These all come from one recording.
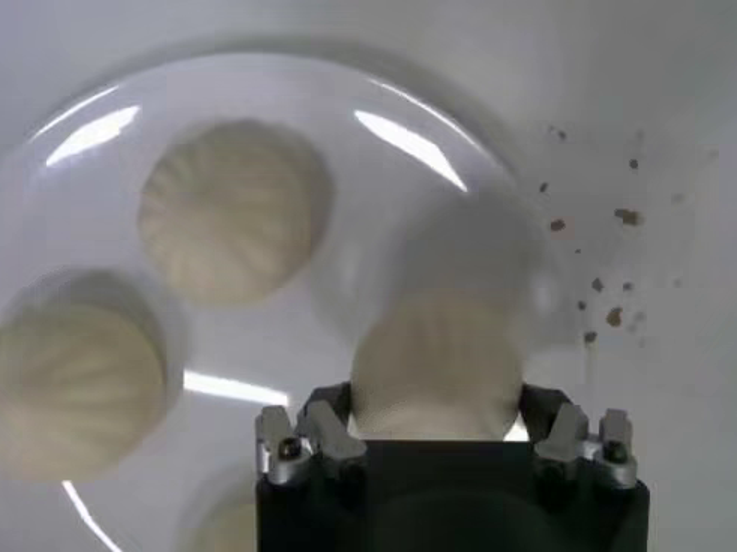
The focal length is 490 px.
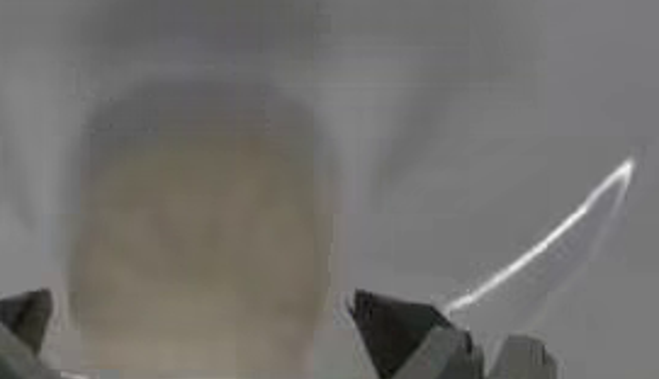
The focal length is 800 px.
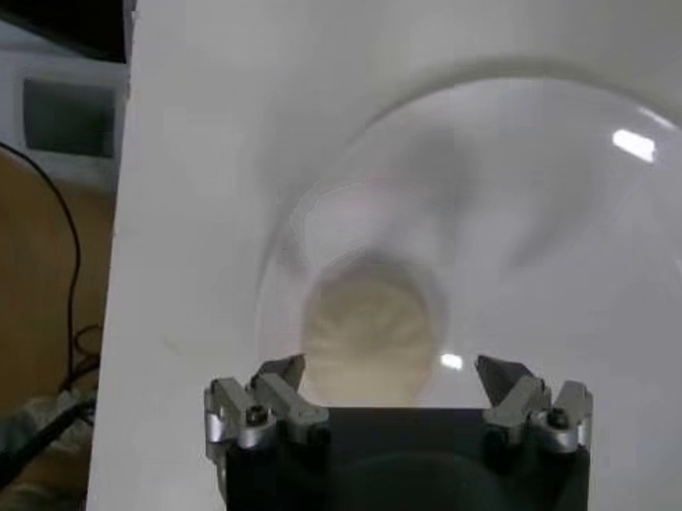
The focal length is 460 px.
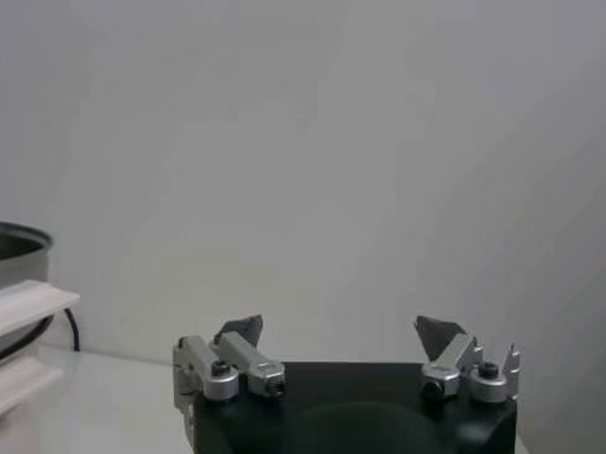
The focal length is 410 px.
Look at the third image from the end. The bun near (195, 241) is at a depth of 26.7 cm.
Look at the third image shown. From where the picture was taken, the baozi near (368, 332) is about 28.9 cm away.
